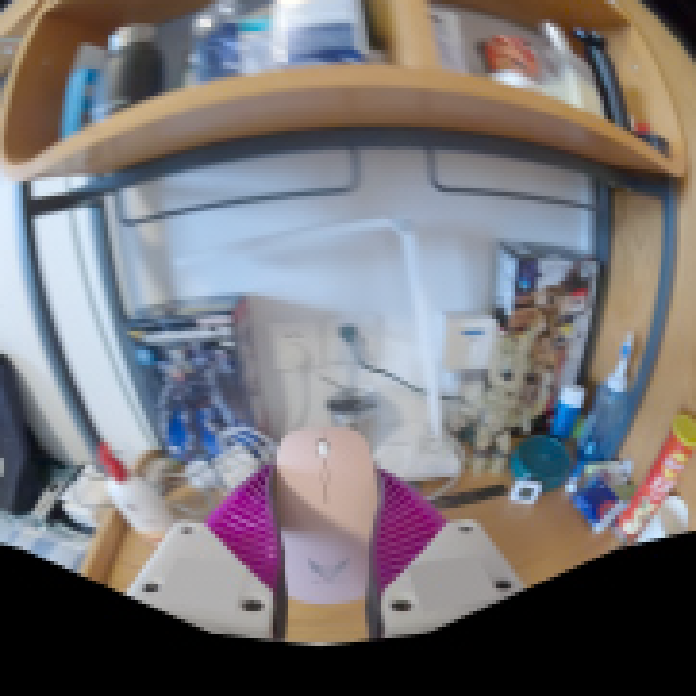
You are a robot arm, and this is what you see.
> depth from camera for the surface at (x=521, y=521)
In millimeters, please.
437 mm
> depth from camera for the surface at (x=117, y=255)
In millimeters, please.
482 mm
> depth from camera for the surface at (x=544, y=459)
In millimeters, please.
538 mm
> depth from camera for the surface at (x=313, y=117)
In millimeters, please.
260 mm
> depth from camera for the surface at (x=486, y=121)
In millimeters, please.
255 mm
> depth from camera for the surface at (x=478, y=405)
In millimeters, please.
542 mm
